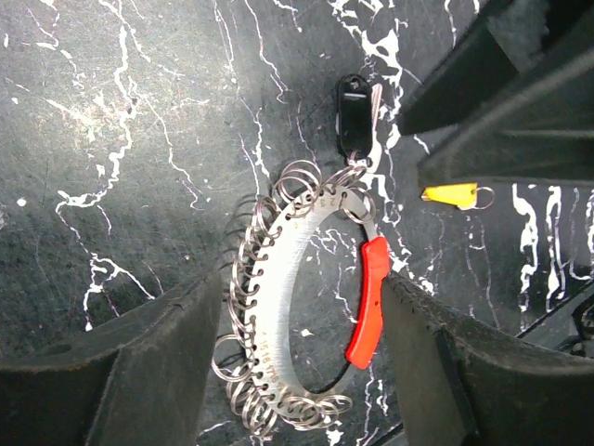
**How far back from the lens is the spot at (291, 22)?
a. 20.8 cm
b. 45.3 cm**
a

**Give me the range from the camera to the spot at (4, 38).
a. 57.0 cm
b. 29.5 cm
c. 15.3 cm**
c

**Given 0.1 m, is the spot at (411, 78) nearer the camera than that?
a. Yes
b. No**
b

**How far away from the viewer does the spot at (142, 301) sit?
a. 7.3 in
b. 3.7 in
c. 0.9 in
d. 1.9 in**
a

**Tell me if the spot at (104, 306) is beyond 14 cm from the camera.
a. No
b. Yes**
b

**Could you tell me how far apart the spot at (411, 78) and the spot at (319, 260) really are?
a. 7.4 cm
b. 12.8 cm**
b

